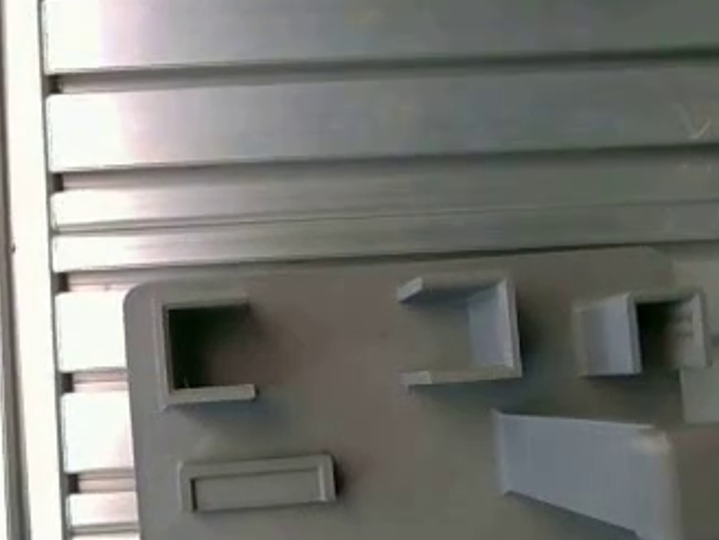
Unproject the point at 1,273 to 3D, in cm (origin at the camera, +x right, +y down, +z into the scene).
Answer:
(-14.2, 0.1, 33.1)

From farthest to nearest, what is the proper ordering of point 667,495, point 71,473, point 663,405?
point 663,405 → point 71,473 → point 667,495

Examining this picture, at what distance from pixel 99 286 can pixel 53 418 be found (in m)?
0.055

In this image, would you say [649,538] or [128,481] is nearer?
[649,538]

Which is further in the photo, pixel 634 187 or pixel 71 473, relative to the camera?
pixel 634 187

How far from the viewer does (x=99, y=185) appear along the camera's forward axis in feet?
1.125

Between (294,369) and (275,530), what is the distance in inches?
2.46

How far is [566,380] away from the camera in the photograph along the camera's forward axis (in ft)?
1.161

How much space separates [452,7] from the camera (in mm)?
374

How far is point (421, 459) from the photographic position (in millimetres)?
340

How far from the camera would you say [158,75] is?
352 mm

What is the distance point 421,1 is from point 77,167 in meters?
0.155

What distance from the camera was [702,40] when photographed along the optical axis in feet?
1.275

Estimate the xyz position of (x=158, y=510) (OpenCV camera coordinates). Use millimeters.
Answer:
(-77, 92, 321)

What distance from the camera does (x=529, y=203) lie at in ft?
1.209

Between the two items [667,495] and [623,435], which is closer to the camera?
[667,495]

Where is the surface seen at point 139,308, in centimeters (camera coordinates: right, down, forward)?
(-8.6, 1.5, 33.2)

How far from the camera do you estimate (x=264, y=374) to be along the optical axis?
0.335 metres

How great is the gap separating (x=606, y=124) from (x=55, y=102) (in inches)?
8.79

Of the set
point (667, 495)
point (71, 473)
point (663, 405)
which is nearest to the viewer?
point (667, 495)

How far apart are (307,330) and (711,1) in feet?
0.710

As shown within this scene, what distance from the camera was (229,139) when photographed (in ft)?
1.155

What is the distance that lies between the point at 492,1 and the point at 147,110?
14.7 centimetres
